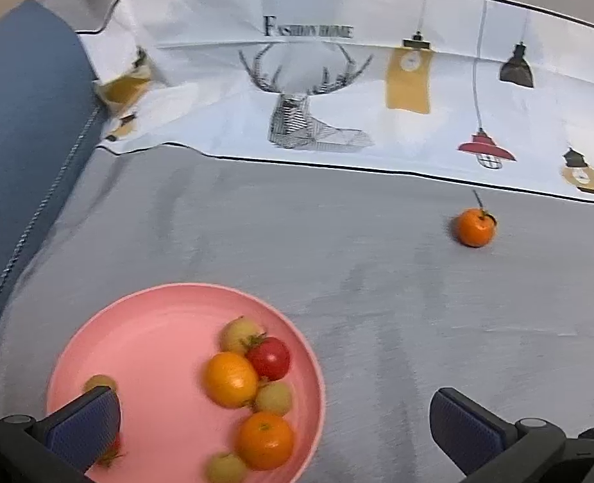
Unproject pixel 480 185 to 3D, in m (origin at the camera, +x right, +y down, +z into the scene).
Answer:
(0.215, -0.068, 0.529)

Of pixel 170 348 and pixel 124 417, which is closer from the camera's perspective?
pixel 124 417

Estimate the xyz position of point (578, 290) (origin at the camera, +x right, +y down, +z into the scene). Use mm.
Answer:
(288, 45, 424)

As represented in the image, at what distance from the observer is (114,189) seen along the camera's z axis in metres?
0.48

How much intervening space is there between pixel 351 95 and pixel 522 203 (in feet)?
0.85

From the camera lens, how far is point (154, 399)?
32.5cm

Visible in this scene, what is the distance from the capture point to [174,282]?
1.347ft

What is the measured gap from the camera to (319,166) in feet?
1.76

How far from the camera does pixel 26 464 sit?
6.9 cm

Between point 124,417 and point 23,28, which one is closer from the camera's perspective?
point 124,417

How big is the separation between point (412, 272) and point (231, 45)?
0.39 metres

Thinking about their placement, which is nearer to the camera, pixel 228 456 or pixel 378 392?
pixel 228 456

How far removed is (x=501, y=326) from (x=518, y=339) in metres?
0.02

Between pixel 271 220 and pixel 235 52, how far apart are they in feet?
0.93

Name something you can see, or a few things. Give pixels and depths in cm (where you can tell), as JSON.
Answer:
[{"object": "stem", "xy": [478, 199]}, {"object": "printed cloth band", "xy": [419, 103]}, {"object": "pink plate", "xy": [149, 334], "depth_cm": 36.0}]

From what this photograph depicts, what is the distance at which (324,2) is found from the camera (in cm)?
55.8

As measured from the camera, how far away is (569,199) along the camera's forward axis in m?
0.52

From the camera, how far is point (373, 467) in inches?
11.89
